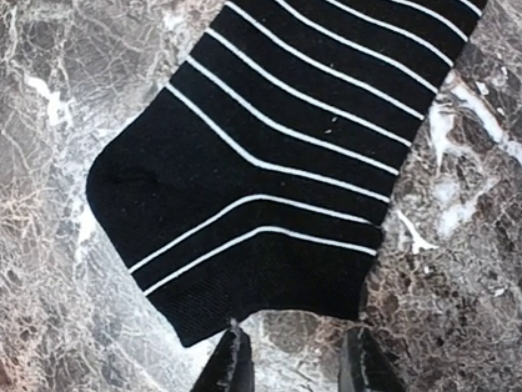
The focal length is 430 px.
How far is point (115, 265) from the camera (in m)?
0.139
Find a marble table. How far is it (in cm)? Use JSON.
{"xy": [18, 88], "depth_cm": 14.1}
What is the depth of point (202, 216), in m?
0.134
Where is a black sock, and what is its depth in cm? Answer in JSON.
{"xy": [291, 137], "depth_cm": 13.4}
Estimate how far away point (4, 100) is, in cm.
14.1
